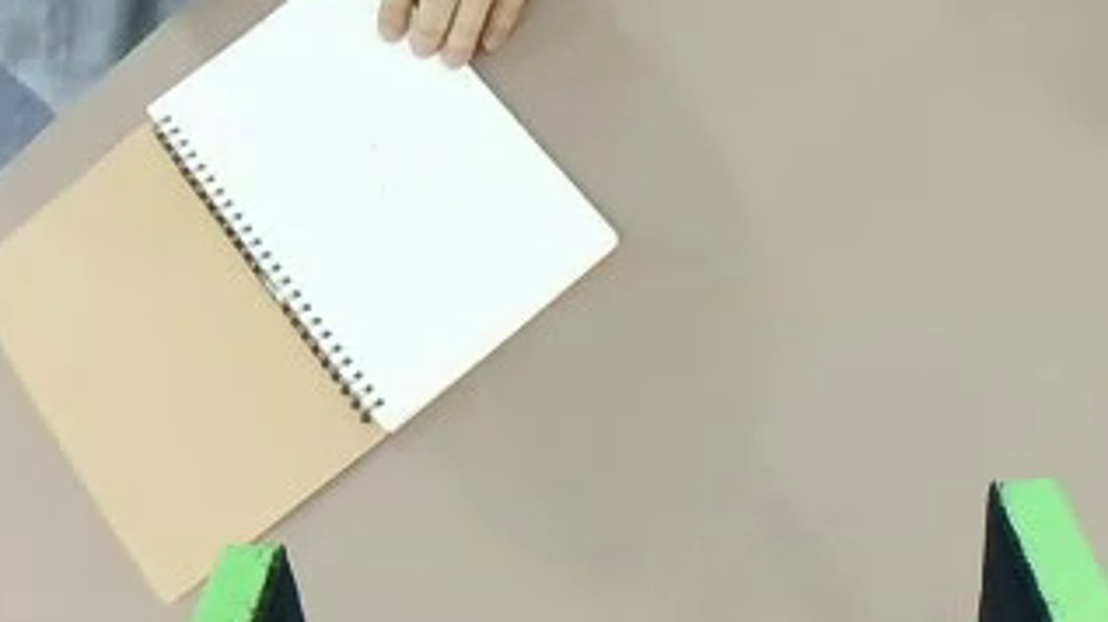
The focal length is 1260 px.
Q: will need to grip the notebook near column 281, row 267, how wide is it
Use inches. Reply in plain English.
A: The real width of the notebook near column 281, row 267 is roughly 11 in.
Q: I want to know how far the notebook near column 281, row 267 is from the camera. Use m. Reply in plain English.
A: The camera is separated from the notebook near column 281, row 267 by 0.60 m.
